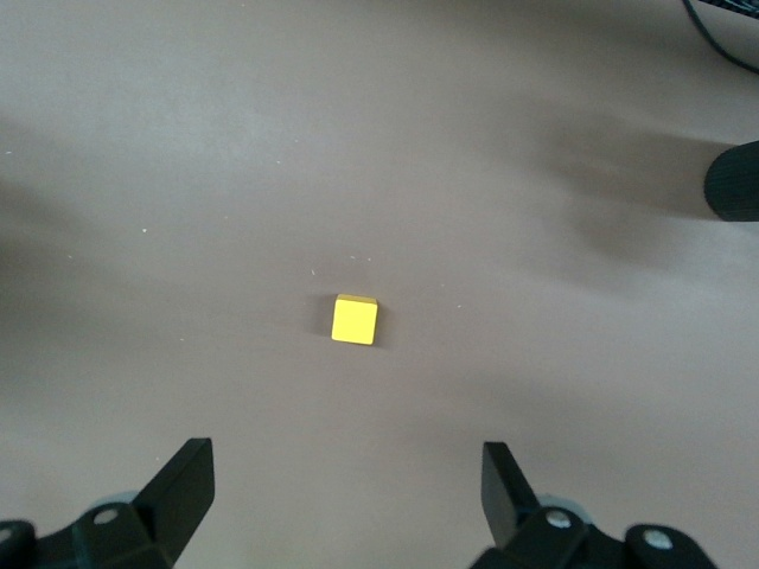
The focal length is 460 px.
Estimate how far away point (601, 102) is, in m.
0.57
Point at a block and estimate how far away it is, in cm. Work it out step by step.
Pixel: (354, 323)
Edge pixels: (352, 341), (357, 297)
Size in the image = √((357 - 352)² + (341 - 297)²) = 44 px
Physical size ≈ 5.4 cm
Distance from the camera = focal length × physical size / size in the image = 460 × 5.4 / 44 = 56.5 cm
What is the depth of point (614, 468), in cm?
62.3
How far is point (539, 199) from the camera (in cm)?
57.9
